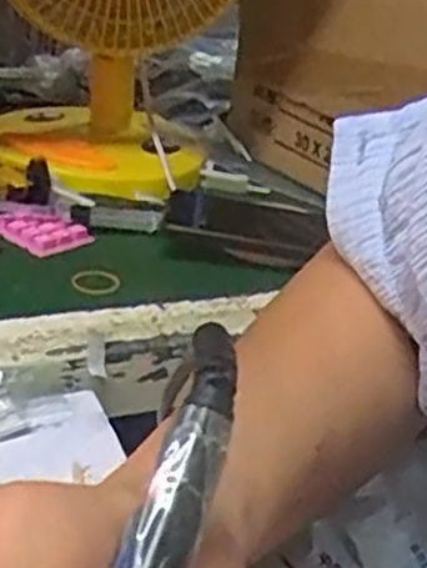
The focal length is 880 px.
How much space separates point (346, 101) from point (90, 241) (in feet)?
0.807

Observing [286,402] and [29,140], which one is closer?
[286,402]

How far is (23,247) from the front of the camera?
0.599m

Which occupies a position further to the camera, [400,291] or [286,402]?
[400,291]

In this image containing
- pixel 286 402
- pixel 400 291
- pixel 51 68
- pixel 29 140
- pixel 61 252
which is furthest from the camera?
pixel 51 68

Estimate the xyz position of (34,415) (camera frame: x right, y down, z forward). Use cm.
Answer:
(-8.8, 6.4, 43.6)

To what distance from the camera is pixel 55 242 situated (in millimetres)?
608

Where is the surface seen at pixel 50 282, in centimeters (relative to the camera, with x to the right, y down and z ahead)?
(-10.4, -0.1, 56.2)

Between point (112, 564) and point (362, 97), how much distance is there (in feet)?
1.910

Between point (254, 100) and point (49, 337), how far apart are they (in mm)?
386

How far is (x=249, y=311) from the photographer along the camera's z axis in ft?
1.744

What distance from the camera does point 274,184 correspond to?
0.739 metres

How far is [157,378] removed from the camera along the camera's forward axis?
49.4 centimetres

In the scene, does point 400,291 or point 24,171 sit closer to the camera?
point 400,291

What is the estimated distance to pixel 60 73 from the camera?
3.105ft

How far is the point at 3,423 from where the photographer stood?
42.4 centimetres

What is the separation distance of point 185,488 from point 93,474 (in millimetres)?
232

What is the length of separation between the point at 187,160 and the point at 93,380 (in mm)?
321

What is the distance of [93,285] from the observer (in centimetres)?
56.4

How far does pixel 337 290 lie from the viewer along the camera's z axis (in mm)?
377

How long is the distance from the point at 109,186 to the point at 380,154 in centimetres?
34.4

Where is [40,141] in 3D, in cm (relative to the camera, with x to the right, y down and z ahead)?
(-14.2, -11.7, 72.3)

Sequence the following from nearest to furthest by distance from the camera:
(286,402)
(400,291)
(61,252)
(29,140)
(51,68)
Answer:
(286,402) → (400,291) → (61,252) → (29,140) → (51,68)
